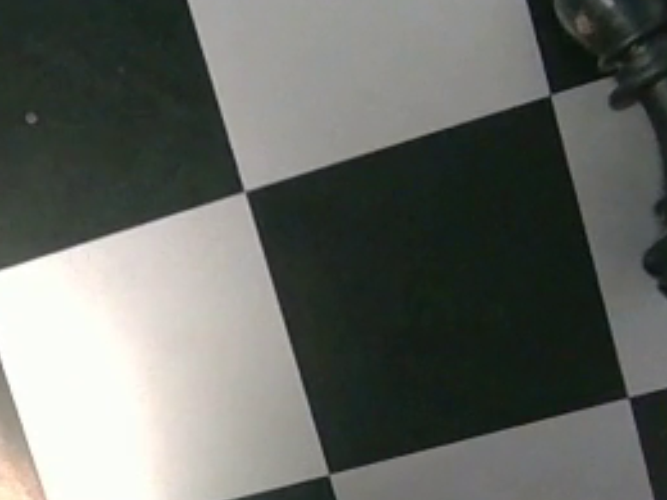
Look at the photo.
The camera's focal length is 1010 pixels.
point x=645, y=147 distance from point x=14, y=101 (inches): 2.5
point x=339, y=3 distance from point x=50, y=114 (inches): 1.3
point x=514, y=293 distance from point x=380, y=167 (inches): 0.7
